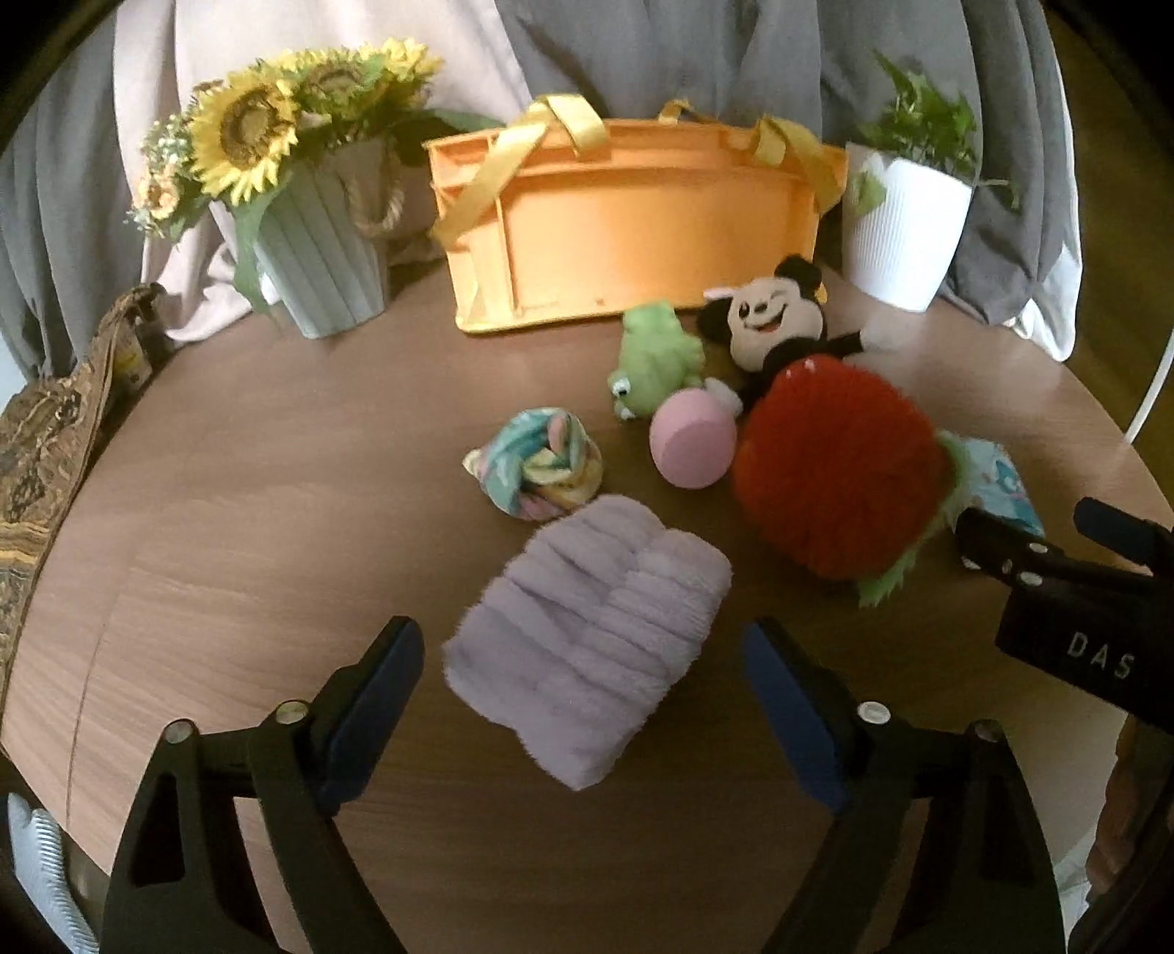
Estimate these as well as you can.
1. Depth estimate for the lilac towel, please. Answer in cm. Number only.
10.7
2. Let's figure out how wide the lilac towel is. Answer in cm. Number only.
5.2
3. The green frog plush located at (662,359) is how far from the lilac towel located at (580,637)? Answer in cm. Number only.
14.0
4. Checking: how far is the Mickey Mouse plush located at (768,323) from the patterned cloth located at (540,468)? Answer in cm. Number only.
15.0
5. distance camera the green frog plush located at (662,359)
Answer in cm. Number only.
19.9
